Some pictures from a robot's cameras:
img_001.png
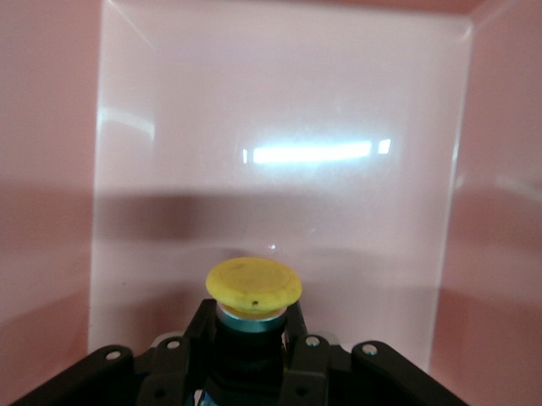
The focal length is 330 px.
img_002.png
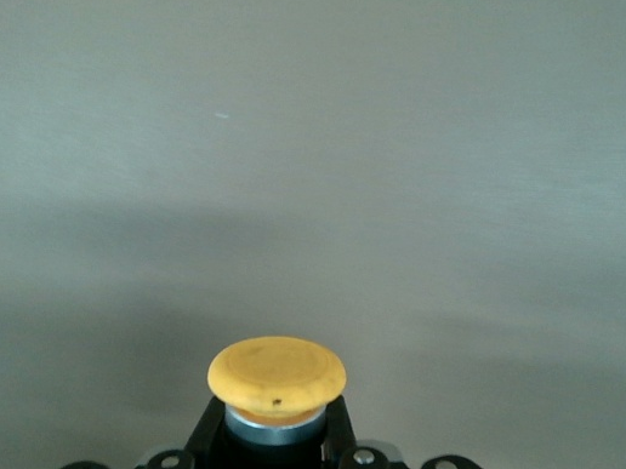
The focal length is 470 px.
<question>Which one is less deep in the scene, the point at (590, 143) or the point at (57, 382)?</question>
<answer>point at (590, 143)</answer>
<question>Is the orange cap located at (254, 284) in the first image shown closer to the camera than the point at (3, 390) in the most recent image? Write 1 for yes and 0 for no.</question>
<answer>1</answer>
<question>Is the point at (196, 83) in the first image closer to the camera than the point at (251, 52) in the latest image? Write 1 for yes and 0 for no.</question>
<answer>1</answer>
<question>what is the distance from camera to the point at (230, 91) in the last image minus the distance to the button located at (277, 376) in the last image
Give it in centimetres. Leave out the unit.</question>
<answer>15.7</answer>
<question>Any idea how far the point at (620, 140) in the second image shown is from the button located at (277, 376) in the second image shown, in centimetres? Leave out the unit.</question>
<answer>24.8</answer>
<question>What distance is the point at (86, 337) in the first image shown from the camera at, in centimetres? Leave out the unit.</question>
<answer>20.1</answer>
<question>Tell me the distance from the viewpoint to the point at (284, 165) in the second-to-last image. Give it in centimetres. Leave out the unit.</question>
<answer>19.4</answer>
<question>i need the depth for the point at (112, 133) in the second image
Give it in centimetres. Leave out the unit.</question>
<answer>29.8</answer>
